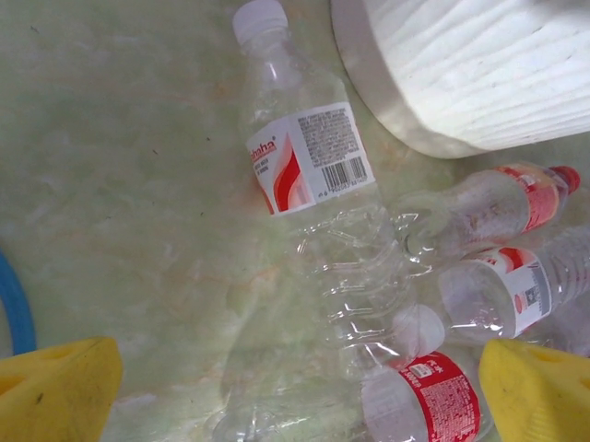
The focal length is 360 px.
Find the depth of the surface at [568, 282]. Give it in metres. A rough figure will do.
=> Approximately 0.29 m.
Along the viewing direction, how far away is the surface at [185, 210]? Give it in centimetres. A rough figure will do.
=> Approximately 22 cm.
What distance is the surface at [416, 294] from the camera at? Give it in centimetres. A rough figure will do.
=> Approximately 24 cm.
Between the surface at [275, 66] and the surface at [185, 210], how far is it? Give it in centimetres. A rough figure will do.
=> Approximately 10 cm.
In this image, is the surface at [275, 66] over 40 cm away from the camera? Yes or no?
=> No.
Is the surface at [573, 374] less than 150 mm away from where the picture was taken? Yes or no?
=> Yes.
